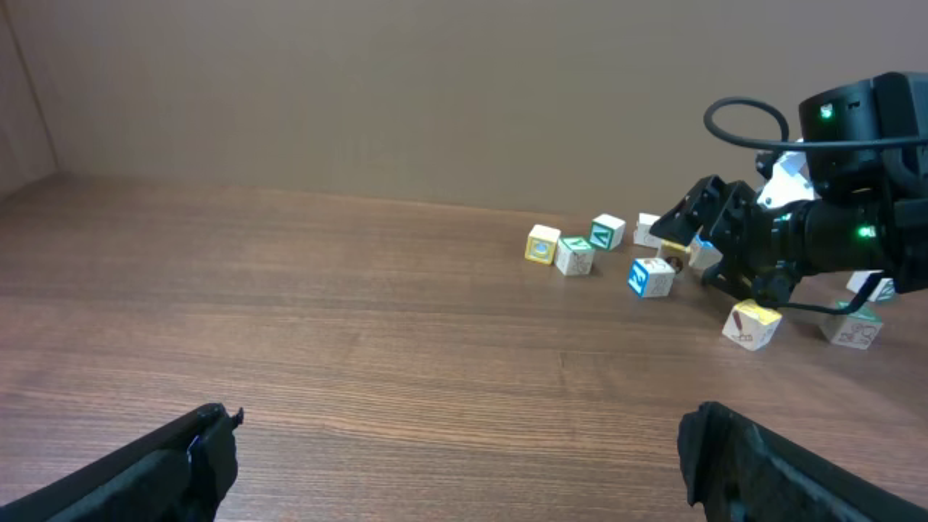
From the wrist camera view, how far is the yellow cube at pixel (543, 237) from the fingertips? Reply in plain English. The yellow cube at pixel (543, 237) is located 429 mm from the end effector's fingertips.
